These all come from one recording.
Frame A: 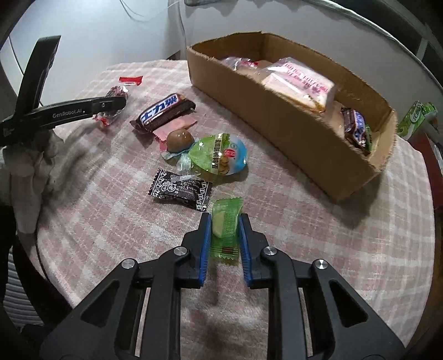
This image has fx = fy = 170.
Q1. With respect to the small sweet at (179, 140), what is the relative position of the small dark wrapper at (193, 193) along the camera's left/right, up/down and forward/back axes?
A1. right 0.017 m, down 0.049 m, back 0.019 m

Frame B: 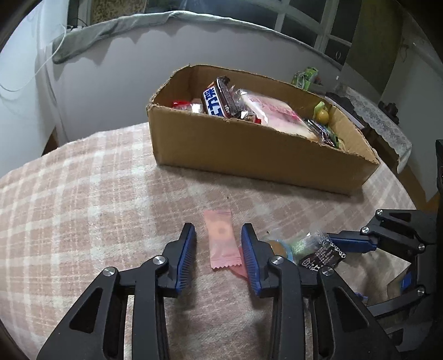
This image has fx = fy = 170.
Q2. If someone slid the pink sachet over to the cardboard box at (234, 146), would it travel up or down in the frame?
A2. up

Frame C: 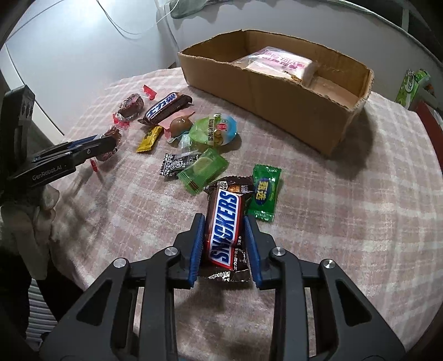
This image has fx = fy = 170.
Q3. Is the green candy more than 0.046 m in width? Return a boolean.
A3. false

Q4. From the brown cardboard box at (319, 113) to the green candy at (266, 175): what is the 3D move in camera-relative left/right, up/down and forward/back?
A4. left 0.043 m, down 0.053 m, forward 0.022 m

